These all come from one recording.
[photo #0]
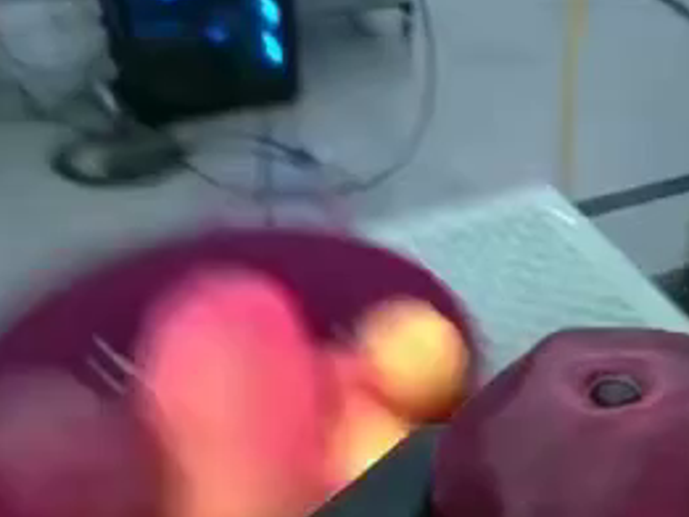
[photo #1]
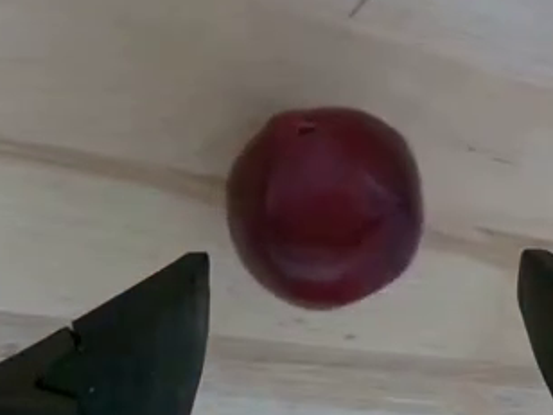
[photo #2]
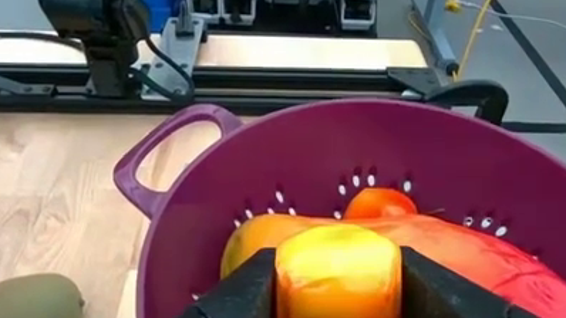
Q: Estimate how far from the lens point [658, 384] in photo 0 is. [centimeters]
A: About 7.8 cm
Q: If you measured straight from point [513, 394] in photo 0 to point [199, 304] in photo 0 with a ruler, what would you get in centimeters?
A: About 22.0 cm
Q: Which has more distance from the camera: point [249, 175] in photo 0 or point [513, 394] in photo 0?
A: Point [249, 175] in photo 0
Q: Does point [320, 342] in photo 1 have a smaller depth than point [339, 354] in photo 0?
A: Yes
